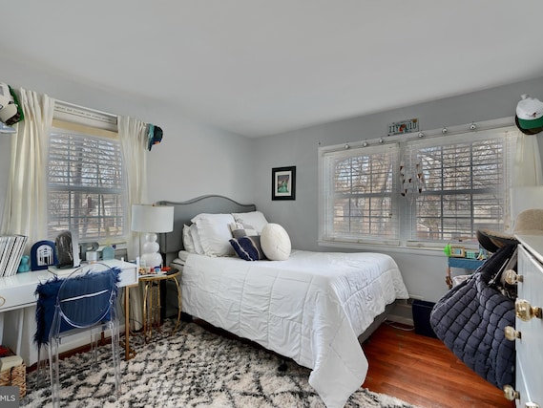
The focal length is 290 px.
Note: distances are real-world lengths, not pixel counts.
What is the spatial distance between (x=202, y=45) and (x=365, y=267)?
217cm

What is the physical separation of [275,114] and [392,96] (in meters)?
1.26

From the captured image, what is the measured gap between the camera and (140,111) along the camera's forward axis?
2.95 m

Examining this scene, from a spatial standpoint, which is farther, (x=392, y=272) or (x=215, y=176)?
(x=215, y=176)

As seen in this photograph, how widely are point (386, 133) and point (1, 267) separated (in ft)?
12.1

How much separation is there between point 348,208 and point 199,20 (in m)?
2.61

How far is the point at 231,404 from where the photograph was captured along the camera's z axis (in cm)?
176

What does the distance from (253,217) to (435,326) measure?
9.27 feet

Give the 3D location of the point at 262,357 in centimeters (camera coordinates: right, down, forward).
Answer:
(-7, 124, 231)

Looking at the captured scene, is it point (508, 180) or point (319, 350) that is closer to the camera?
point (319, 350)

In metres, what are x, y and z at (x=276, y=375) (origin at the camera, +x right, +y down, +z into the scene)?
(0.03, 1.23, 2.06)

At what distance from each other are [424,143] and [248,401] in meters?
2.88

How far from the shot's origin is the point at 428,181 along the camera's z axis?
10.1ft

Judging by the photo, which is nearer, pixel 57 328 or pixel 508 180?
pixel 57 328

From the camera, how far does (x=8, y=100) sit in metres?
1.97

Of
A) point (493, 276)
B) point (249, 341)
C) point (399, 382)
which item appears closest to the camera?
point (493, 276)

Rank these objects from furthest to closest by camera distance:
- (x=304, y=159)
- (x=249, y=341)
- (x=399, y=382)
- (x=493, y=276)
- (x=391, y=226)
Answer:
(x=304, y=159) > (x=391, y=226) > (x=249, y=341) > (x=399, y=382) > (x=493, y=276)

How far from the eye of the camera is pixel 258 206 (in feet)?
14.4

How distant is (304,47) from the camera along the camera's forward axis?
201 cm

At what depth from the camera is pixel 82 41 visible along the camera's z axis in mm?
1875

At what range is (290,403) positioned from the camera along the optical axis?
1783mm

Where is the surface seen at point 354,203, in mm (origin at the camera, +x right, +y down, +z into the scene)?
(1008, -12, 3545)

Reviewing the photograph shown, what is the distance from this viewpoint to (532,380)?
71cm
